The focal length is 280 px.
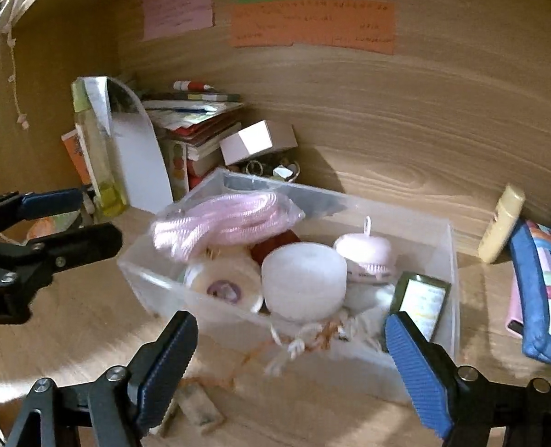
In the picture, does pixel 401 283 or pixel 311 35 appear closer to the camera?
pixel 401 283

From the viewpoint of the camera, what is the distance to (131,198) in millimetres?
392

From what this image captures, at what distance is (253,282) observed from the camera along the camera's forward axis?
0.21m

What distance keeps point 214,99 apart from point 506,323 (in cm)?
42.3

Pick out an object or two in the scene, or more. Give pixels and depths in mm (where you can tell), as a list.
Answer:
- matching wooden back panel (455, 112): 252 mm
- small eraser (203, 410): 167 mm
- clear plastic bin (450, 259)
- wood-grain desktop (340, 443): 151 mm
- white roll (303, 282): 192 mm

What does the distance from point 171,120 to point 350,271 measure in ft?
0.83

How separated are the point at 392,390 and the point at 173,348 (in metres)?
0.16

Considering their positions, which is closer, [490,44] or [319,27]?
[490,44]

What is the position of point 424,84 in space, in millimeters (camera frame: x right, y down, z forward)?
(161, -156, 254)

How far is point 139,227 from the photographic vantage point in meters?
0.36

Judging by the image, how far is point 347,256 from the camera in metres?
0.23

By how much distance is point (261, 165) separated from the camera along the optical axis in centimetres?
33.5

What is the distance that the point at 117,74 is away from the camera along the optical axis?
0.41 m

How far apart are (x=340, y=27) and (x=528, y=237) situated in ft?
1.03

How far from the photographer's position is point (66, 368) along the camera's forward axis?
189 millimetres

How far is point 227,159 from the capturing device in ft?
1.12

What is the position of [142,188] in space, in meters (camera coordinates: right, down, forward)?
(-0.186, -0.050, 0.364)

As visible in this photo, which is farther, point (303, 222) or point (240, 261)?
point (303, 222)
